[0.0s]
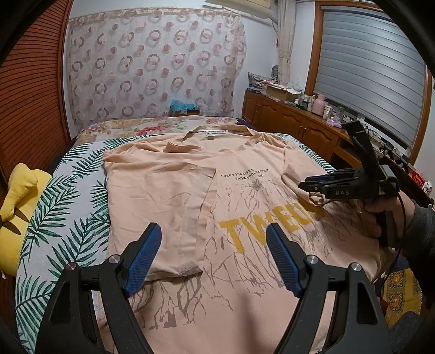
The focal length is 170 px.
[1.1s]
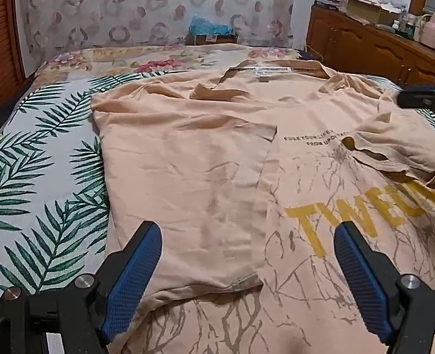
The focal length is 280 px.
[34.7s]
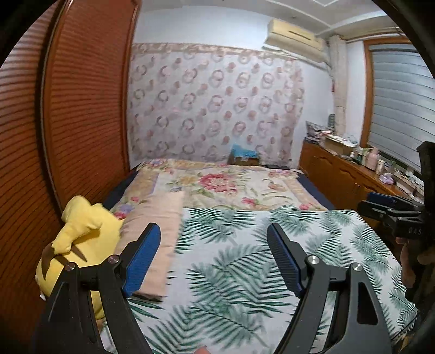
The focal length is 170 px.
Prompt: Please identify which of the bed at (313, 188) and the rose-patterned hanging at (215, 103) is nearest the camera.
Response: It looks like the bed is nearer.

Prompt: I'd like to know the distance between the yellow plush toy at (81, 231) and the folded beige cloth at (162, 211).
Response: Approximately 27 centimetres.

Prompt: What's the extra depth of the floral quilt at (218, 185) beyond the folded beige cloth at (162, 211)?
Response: The gap is 82 centimetres.

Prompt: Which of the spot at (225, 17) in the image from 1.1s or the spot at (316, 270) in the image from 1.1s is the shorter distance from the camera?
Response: the spot at (316, 270) in the image from 1.1s

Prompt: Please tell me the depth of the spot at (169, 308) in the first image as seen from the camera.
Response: About 12 centimetres.

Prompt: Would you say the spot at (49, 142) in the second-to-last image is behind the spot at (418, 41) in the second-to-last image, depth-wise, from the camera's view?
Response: No.

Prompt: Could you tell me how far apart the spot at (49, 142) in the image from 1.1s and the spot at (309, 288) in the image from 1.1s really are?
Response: Close to 28 centimetres.

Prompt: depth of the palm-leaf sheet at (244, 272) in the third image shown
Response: I'd say 25 centimetres.

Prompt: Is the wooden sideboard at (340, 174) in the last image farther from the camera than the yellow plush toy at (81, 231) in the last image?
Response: Yes.

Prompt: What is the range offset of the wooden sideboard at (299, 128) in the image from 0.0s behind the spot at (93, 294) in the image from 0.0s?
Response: Approximately 134 centimetres.

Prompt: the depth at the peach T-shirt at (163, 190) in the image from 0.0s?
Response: I'd say 23 centimetres.

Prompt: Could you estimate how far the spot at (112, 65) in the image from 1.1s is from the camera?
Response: Roughly 112 centimetres.

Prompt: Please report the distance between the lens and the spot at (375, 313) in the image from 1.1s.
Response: Looks like 6 centimetres.

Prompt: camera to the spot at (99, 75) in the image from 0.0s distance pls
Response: It's 130 centimetres away.

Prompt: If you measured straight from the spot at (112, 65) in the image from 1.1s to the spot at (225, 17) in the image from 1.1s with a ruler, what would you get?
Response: Approximately 118 centimetres.

